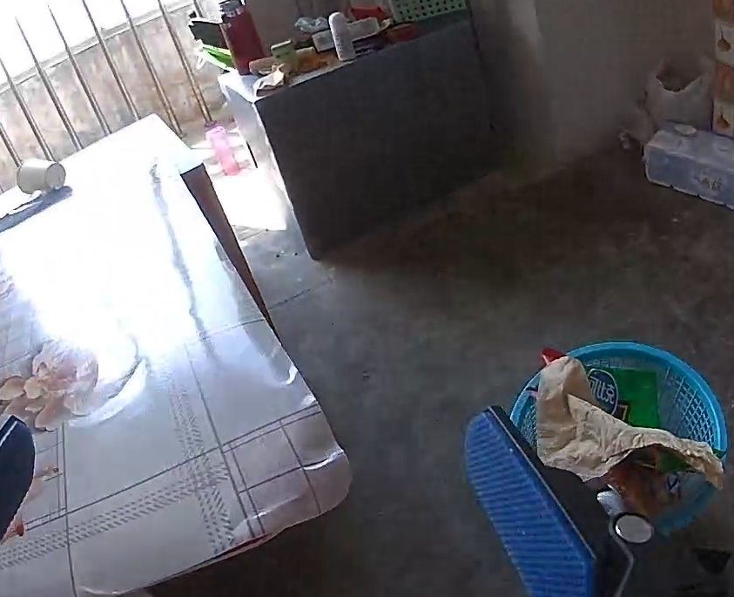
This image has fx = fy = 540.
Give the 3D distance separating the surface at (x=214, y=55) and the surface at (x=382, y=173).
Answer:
76.5 centimetres
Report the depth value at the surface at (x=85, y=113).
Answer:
203.4 centimetres
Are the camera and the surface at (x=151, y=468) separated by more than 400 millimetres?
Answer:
no
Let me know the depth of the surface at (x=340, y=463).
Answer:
26.7 centimetres
